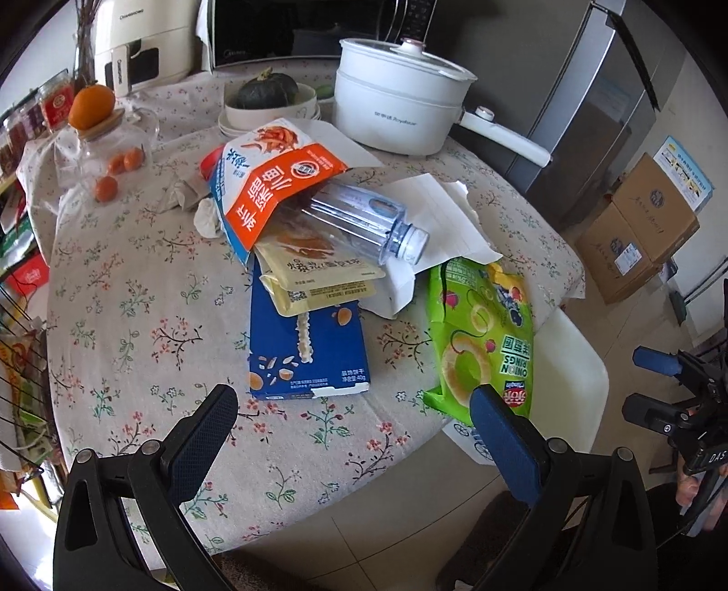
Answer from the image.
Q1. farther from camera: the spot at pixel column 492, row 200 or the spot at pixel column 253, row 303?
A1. the spot at pixel column 492, row 200

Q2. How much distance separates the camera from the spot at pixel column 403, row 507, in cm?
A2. around 44.7 centimetres

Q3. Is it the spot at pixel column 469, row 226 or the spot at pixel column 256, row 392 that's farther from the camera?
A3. the spot at pixel column 469, row 226

